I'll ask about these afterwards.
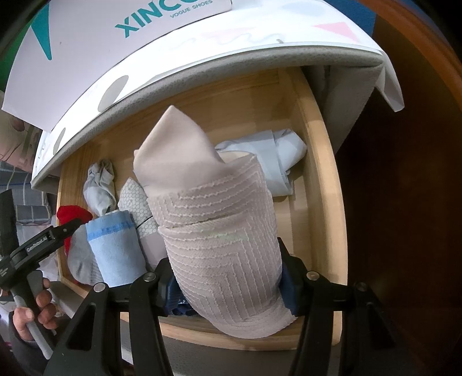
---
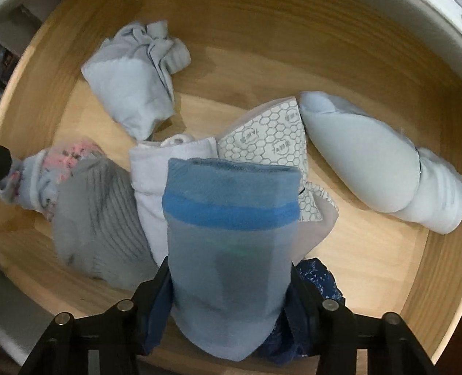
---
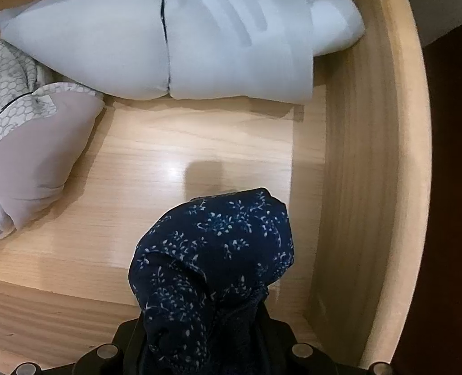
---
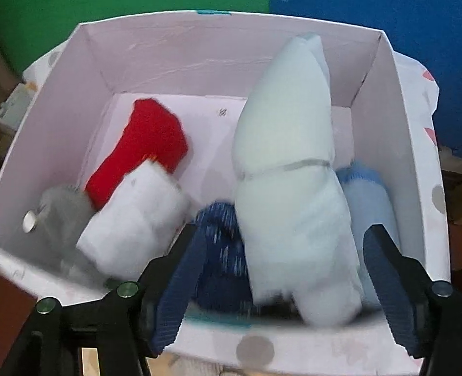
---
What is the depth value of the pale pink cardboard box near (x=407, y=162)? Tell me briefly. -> About 169mm from the camera.
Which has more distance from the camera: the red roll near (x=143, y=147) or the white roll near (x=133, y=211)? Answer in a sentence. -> The red roll, it's more distant.
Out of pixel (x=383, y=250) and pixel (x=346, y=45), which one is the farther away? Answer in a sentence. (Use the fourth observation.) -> Pixel (x=346, y=45), it's more distant.
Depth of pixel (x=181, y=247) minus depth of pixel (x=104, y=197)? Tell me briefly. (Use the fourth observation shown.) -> Approximately -126mm.
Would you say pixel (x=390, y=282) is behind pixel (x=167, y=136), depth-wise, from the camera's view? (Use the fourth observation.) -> No
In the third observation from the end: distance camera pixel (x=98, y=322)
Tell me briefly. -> Estimated at 61mm.
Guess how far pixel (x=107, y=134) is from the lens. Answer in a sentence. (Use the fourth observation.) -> That's 300mm.
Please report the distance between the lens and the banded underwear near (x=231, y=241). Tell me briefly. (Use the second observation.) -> Maybe 78mm.
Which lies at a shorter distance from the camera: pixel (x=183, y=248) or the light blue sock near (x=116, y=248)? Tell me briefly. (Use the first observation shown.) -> Pixel (x=183, y=248), it seems.
